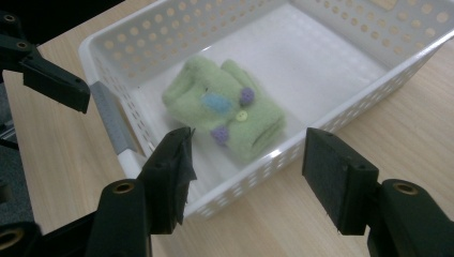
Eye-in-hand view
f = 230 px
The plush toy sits 210 millimetres from the camera.
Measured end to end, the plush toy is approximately 116 millimetres.
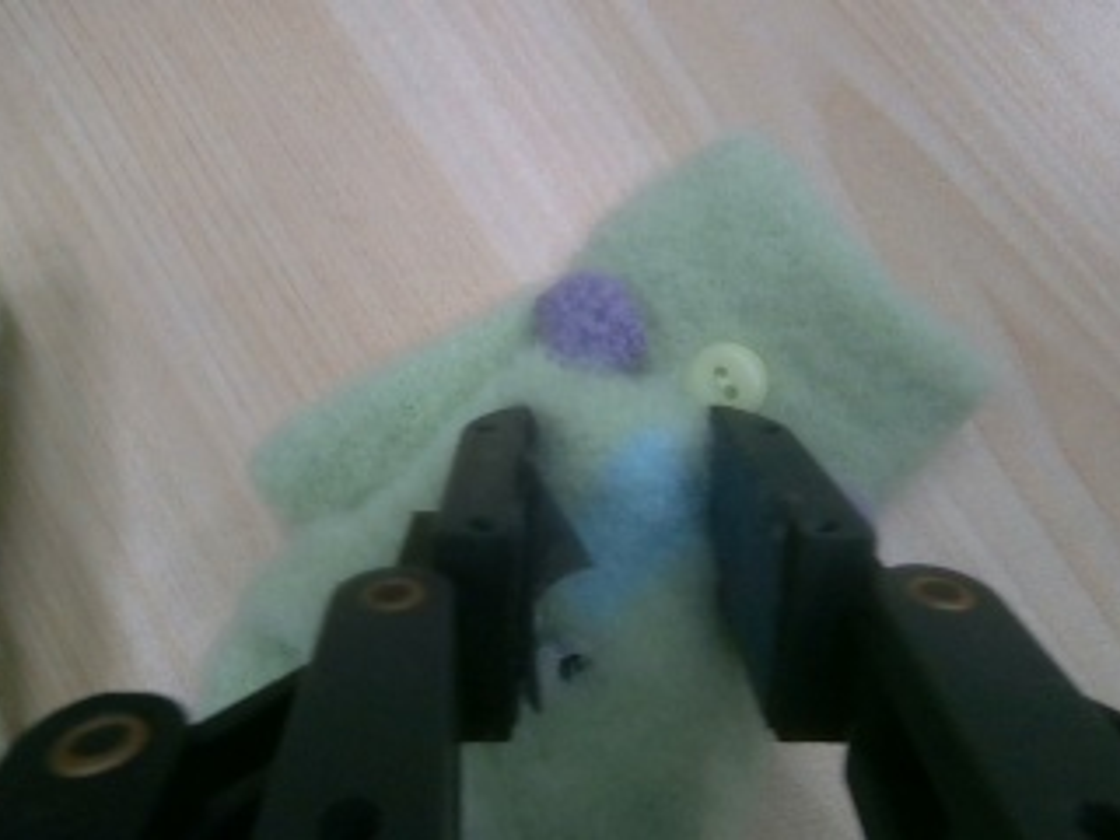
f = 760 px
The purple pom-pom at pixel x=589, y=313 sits 99 millimetres from the camera.
